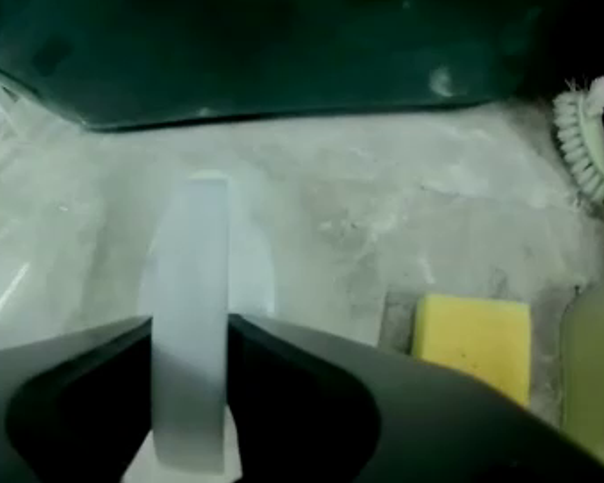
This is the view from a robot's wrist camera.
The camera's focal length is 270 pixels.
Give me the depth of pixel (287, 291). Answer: 0.197 m
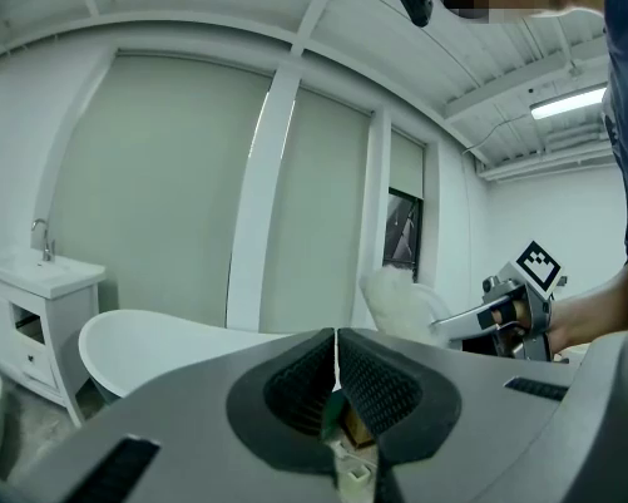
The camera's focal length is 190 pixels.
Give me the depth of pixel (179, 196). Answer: 1.082 m
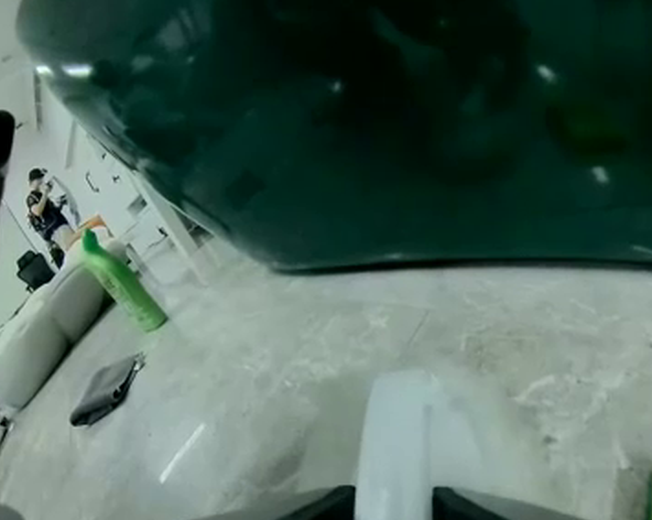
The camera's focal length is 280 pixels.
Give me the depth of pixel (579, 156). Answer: 0.144 m
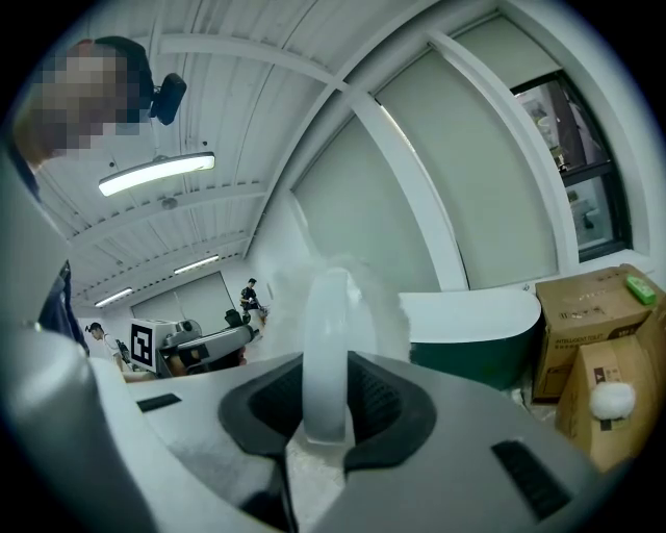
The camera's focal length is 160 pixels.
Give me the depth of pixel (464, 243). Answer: 1.042 m
